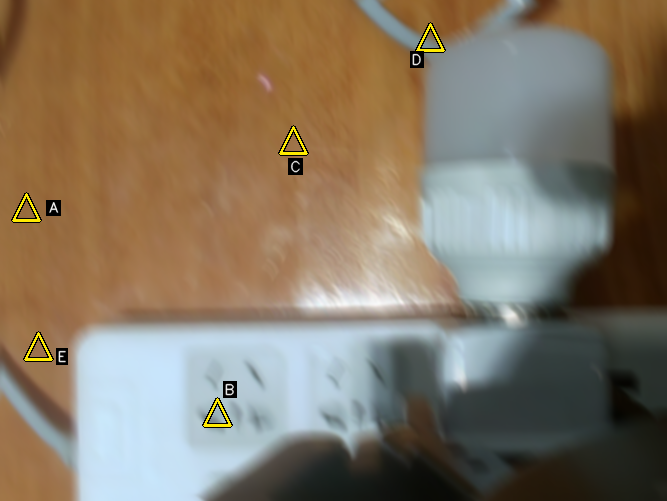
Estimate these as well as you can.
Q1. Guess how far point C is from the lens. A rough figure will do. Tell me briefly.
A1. Roughly 30 cm from the viewpoint.

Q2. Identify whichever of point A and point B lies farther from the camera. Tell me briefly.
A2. I think point A.

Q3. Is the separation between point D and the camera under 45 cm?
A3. yes

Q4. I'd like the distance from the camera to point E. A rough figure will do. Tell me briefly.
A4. 31 cm, roughly.

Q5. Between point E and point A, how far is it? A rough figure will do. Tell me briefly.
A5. Roughly 5 cm in a straight line.

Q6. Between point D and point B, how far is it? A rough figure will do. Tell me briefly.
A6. About 16 cm.

